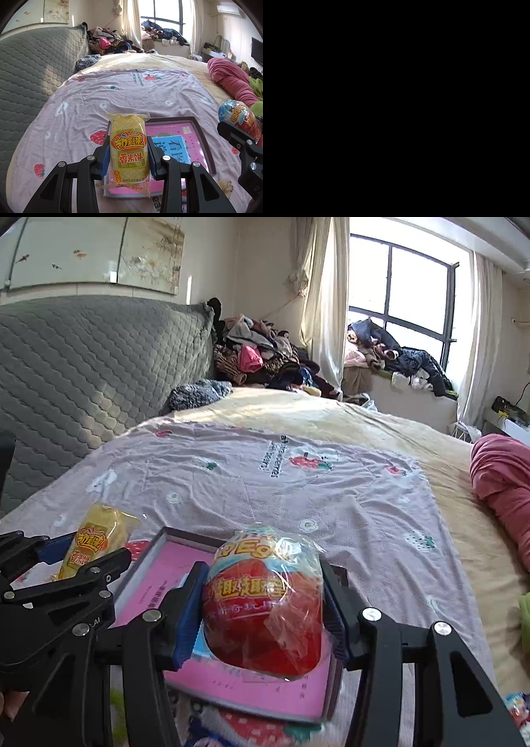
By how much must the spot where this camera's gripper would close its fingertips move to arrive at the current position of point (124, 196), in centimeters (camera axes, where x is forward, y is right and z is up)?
(3.6, -1.3, -15.2)

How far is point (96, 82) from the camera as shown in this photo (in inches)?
22.29

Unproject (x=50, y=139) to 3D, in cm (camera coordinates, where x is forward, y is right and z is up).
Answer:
(28.7, -30.0, -10.1)

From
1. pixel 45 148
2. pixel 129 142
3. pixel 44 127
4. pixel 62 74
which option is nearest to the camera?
pixel 129 142

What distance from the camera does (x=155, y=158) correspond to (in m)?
0.080

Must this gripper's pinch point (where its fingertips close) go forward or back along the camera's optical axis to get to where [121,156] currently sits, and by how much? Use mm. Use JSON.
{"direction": "back", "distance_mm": 37}

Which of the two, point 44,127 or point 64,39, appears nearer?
point 44,127

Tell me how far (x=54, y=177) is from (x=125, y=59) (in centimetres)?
115.9

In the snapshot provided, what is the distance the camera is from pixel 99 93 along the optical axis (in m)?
0.480

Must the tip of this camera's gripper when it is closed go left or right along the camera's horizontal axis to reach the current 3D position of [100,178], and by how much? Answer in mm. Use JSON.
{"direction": "left", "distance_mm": 23}

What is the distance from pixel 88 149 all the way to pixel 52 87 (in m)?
0.618

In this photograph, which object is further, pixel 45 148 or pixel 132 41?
pixel 132 41

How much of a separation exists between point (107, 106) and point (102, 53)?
1292 millimetres

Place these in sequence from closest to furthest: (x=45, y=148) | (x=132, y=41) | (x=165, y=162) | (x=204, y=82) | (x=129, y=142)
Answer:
(x=165, y=162) < (x=129, y=142) < (x=45, y=148) < (x=204, y=82) < (x=132, y=41)

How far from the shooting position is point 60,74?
2.174 feet

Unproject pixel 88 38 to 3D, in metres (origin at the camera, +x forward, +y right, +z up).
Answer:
(1.173, -0.646, 1.161)

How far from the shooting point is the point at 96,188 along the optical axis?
0.641 feet

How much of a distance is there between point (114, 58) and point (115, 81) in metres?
0.691

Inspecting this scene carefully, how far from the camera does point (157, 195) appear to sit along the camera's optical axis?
0.179 m

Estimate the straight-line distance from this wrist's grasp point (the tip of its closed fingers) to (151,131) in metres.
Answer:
0.203

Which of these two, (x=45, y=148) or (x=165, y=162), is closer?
(x=165, y=162)

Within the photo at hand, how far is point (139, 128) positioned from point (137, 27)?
2480 mm

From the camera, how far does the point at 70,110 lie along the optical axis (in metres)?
0.398

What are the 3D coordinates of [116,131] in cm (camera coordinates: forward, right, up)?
(10.8, -1.5, -2.1)

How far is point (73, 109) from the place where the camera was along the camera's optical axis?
15.97 inches

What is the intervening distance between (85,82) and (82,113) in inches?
11.52

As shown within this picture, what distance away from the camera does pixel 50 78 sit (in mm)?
556
